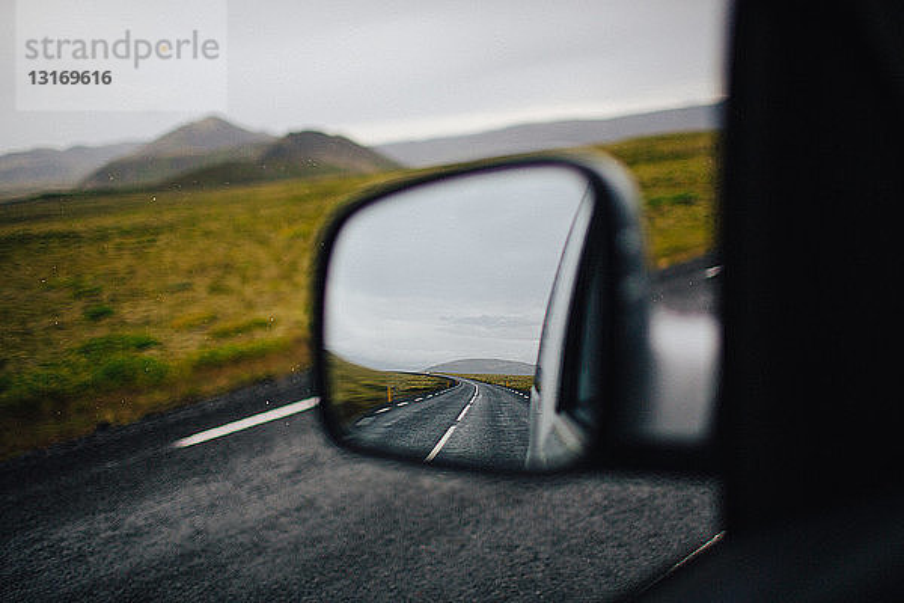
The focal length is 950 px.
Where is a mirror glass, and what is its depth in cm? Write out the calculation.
Position in the image: (449, 314)
Opposite edges: (389, 453), (513, 169)
Size in pixels = √((513 - 389)² + (453 - 169)²) = 310 px
Real size ≈ 18.0 cm
Depth = focal length × real size / size in pixels = 950 × 18.0 / 310 = 55.2 cm
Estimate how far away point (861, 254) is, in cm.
44.0
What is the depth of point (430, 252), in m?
0.591
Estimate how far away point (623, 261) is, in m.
0.474
